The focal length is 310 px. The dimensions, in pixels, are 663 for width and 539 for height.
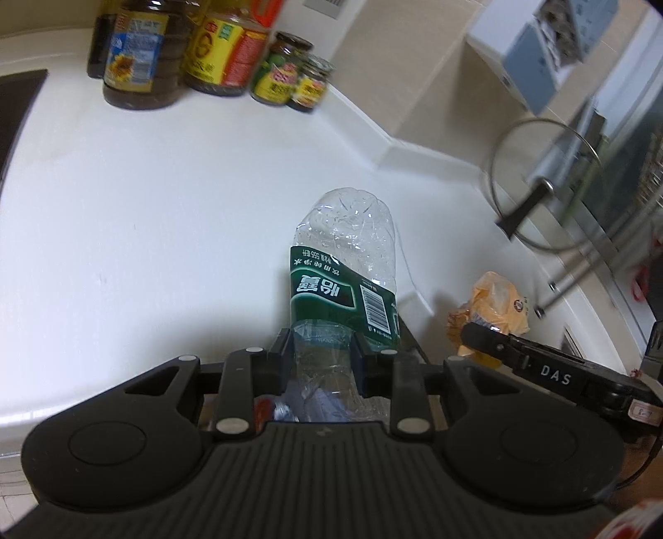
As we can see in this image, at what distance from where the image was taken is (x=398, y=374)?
0.284ft

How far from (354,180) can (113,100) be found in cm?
34.7

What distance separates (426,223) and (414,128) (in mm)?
162

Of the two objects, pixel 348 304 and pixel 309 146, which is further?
pixel 309 146

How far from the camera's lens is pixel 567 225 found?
0.623 metres

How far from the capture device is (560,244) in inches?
24.78

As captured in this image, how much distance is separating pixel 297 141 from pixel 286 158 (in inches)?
2.41

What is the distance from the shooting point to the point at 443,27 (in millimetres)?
334

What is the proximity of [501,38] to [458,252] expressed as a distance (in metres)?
0.330

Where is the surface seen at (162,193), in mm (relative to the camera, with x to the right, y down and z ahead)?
(-144, -63, 248)

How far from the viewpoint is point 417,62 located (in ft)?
1.261

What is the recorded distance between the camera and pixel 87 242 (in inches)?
7.20

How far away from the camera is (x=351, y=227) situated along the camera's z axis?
0.207 metres

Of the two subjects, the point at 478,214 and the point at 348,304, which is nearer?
the point at 348,304

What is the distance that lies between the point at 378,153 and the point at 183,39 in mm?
328

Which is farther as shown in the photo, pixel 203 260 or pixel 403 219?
pixel 403 219

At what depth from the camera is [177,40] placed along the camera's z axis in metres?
0.260

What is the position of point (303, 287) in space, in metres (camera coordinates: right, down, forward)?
(-0.011, 0.013, 0.168)

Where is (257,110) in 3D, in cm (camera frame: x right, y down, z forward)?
(-10.3, -23.8, 43.5)

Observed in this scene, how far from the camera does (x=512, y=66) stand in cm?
30.8

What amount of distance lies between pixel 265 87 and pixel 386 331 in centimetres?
43.3

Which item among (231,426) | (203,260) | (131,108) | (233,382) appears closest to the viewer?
(231,426)

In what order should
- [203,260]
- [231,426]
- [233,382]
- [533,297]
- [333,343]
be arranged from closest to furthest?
[231,426] < [233,382] < [333,343] < [203,260] < [533,297]
